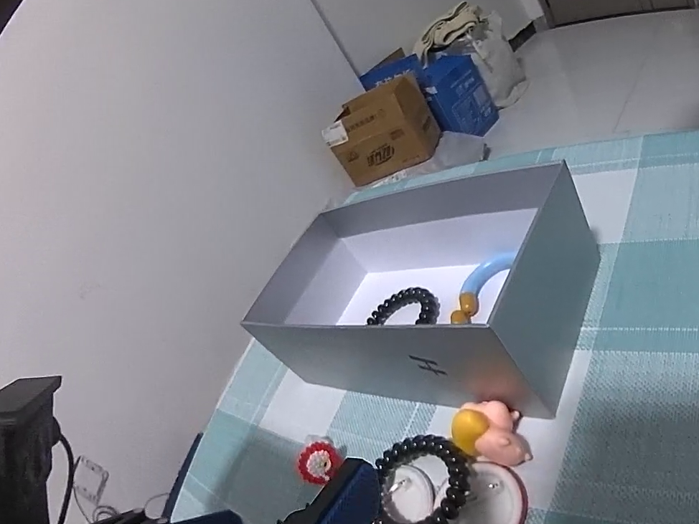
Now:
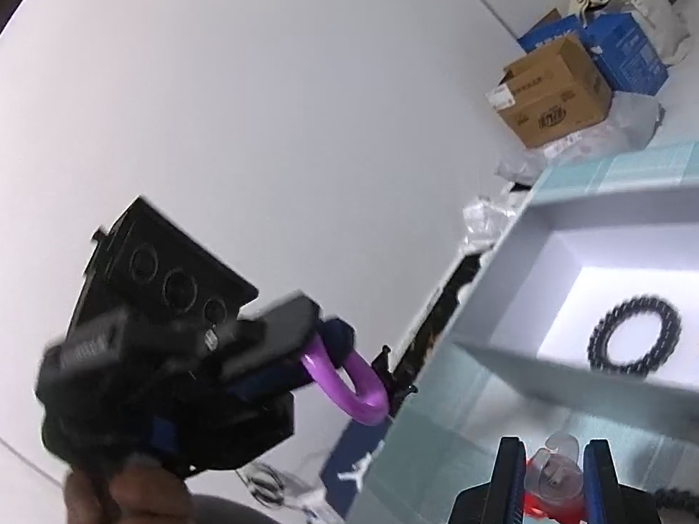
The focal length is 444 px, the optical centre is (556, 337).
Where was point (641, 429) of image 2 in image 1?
[402, 398]
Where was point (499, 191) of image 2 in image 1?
hidden
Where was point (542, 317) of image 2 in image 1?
[328, 315]
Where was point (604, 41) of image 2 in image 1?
[440, 82]
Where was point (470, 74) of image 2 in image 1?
[310, 110]
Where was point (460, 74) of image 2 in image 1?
[301, 109]
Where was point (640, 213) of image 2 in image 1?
[403, 212]
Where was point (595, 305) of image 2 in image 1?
[373, 300]
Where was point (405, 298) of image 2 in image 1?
[234, 334]
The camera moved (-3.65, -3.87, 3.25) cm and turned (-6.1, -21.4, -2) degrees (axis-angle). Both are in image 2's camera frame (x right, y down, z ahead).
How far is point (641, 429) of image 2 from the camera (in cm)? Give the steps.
Same point in image 1: (402, 398)
Lens distortion: too large to triangulate
Depth by eye ≈ 20.6 cm
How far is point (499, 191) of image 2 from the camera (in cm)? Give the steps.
Same point in image 1: hidden, so can't triangulate
Depth by eye ≈ 124.7 cm
